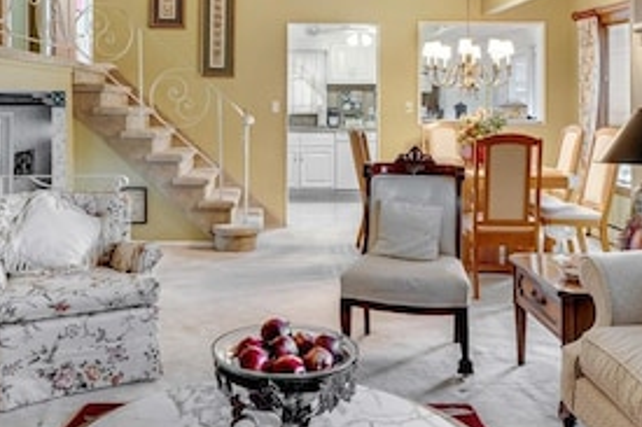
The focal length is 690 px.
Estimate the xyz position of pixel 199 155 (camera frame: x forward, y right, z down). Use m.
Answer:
(7.14, -1.27, -0.63)

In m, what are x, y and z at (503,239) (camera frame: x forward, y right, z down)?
(4.98, 1.26, 0.15)

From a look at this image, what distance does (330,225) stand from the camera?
7632mm

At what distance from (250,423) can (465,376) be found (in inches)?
73.1

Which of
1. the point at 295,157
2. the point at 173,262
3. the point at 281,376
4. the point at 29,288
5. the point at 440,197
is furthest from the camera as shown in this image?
the point at 295,157

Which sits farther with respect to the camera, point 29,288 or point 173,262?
point 173,262

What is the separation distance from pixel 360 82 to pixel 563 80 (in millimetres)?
3324

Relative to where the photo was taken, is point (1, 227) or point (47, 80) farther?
point (47, 80)

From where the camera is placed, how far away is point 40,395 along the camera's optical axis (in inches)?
126

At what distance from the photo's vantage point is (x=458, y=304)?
3516 mm

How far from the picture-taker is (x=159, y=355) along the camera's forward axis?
3593mm

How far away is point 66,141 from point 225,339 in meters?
4.54

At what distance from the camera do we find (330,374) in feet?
5.86

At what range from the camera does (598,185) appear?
560 centimetres

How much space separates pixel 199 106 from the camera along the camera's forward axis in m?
7.17

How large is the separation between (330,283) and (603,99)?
140 inches

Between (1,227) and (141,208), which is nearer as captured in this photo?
(1,227)

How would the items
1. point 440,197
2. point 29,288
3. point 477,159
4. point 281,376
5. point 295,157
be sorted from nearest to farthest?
point 281,376 < point 29,288 < point 440,197 < point 477,159 < point 295,157

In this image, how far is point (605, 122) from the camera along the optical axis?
273 inches

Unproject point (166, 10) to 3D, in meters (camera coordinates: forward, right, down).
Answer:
(6.94, -1.61, -2.13)

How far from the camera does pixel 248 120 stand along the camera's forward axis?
684 centimetres

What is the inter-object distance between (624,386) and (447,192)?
1.77 metres

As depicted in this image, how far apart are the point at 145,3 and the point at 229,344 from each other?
570cm
